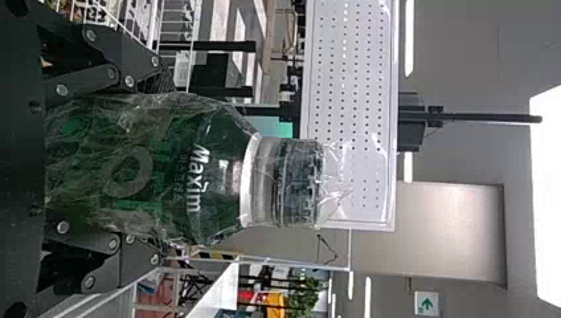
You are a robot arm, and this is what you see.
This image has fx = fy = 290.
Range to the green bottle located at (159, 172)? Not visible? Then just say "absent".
Approximately 9.5 cm.
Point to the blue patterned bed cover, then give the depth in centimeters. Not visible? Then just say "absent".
absent
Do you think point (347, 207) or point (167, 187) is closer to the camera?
Should be point (167, 187).
